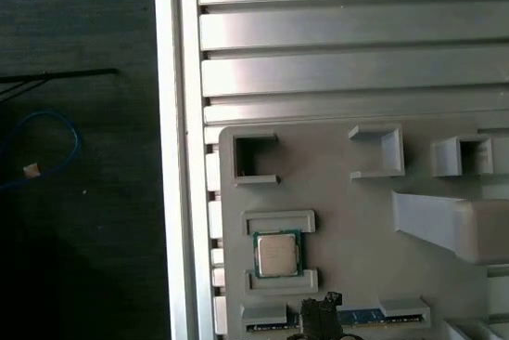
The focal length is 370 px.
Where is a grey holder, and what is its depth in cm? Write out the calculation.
Location: (483, 230)
Opposite edges: (457, 255), (461, 199)
Apparent span = √((461 - 457)² + (255 - 199)²) = 56 px
Physical span ≈ 2.7 cm
Depth = focal length × physical span / apparent span = 370 × 2.7 / 56 = 17.8 cm
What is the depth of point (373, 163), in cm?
30.7
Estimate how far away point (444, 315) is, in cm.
30.6
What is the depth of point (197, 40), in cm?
31.4
